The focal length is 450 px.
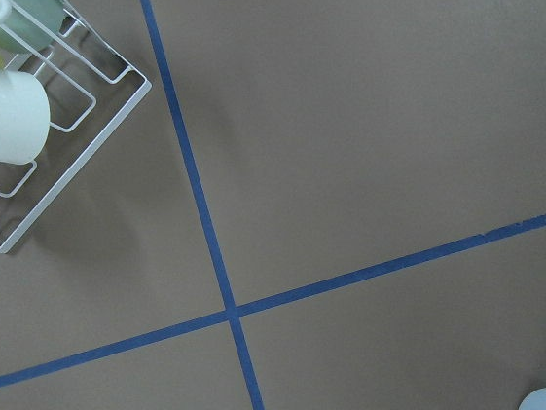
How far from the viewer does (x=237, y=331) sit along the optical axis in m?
0.410

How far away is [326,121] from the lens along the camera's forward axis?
17.05 inches

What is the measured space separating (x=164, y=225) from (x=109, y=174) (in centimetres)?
7.7

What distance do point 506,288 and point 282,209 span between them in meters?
0.207

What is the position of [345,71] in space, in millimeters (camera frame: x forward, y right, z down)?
(439, 70, -128)

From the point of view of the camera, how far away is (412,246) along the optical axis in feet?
1.334

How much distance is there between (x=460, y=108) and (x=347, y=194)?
130 mm

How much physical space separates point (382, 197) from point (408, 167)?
0.119 ft

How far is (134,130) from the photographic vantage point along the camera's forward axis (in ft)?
1.478

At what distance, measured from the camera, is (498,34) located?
16.92 inches

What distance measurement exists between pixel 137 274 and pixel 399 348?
0.817 feet

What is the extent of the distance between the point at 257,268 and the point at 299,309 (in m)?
0.053

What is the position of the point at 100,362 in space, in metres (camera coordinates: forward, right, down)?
(0.418, -0.162, 0.148)

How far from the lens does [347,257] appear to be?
1.347 feet

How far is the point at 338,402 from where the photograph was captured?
391 mm

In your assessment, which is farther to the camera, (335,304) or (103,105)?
(103,105)

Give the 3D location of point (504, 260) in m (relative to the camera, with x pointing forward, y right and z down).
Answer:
(0.397, 0.202, 0.049)

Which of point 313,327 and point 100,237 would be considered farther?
point 100,237

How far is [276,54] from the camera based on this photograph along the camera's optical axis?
17.69 inches

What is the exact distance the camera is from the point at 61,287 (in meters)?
0.434

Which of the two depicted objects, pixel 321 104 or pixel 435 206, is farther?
pixel 321 104
